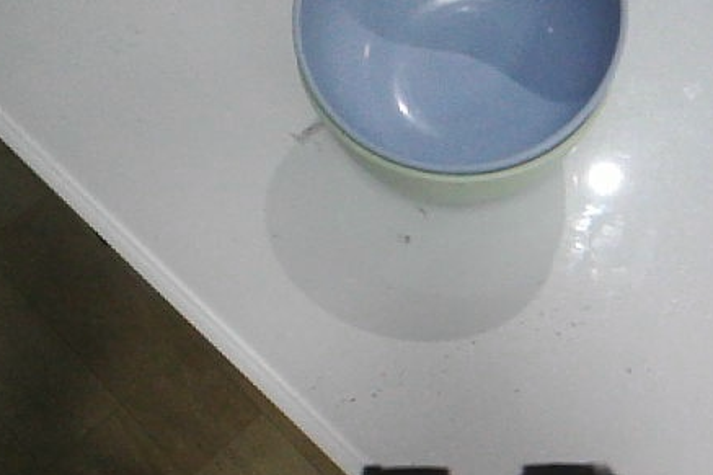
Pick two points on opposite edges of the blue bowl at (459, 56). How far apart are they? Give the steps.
Actual size ≈ 12.9 cm
Edge pixels: (297, 54), (617, 54)
Size in the image = 617 - 297 = 320 px
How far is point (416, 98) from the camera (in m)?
0.380
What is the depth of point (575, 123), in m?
0.316
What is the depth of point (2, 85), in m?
0.394
